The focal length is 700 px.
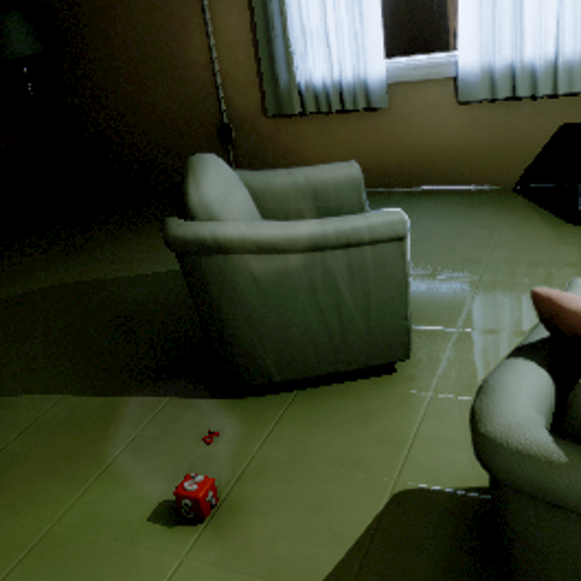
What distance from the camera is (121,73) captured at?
534 centimetres

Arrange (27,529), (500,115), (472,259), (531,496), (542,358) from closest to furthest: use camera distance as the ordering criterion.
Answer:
(531,496)
(542,358)
(27,529)
(472,259)
(500,115)

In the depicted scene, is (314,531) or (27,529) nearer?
(314,531)

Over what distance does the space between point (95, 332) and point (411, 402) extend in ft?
5.55

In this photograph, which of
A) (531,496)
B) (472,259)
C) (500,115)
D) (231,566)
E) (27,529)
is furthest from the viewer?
(500,115)

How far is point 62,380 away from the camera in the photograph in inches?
121

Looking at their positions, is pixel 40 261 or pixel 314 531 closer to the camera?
pixel 314 531

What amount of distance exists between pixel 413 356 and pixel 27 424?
1.61m

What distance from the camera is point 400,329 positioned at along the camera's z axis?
268cm

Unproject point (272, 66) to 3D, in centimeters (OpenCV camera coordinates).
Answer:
(-14, -150, 481)

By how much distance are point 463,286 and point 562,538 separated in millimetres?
2277

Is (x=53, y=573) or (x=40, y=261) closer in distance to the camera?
(x=53, y=573)

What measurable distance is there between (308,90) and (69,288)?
81.5 inches

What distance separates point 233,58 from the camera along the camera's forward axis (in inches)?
195

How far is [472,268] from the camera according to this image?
359 cm

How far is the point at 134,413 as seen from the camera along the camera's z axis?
2761mm

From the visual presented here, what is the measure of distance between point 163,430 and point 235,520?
0.61 meters

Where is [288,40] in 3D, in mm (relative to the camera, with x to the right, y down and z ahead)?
(-37, -1630, 4688)

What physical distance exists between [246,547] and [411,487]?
0.54 metres

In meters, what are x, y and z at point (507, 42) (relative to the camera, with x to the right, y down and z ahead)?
(1.23, -1.42, 4.24)

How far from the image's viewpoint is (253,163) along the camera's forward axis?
5248 millimetres

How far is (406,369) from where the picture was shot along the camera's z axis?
282 cm

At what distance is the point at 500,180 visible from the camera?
4.64 m
